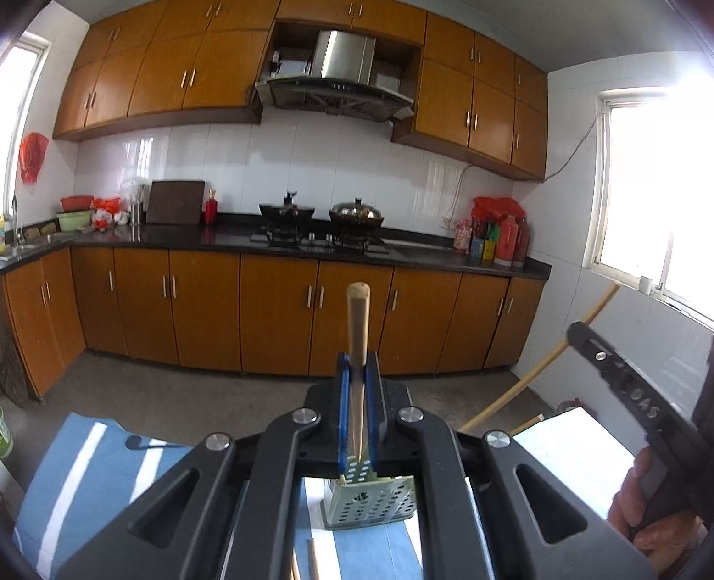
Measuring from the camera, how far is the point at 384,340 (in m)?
1.544

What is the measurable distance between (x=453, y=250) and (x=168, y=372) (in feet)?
6.808

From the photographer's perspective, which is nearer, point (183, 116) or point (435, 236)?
point (183, 116)

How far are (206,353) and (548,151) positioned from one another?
266.2cm

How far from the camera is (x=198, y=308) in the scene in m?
1.267

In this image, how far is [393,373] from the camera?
5.404 feet

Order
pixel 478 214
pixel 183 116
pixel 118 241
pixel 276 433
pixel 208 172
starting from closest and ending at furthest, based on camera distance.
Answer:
pixel 276 433, pixel 118 241, pixel 183 116, pixel 208 172, pixel 478 214

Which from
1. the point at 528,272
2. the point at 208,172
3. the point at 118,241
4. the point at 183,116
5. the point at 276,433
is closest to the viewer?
the point at 276,433

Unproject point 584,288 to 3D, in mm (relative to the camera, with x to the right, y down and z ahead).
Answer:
(1426, -13, 1342)

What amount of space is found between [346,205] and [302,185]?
0.421m

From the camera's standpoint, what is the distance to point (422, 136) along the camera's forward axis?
4.792 ft

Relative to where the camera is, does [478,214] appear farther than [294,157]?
Yes

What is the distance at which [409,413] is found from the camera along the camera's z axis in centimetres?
7.8

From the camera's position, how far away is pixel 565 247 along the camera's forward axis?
150.2 centimetres

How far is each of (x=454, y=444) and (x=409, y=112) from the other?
1.705 m

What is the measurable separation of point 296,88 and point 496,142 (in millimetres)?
1268

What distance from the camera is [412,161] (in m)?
1.806

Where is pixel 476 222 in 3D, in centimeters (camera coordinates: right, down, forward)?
(88.1, -50.2, 192.0)

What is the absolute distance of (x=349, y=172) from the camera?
175.2 centimetres

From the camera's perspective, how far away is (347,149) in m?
1.699

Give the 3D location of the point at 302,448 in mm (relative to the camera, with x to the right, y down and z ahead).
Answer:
(-15, 44, 68)

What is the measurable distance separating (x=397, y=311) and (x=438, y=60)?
1576 millimetres

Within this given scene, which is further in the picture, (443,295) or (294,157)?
(294,157)
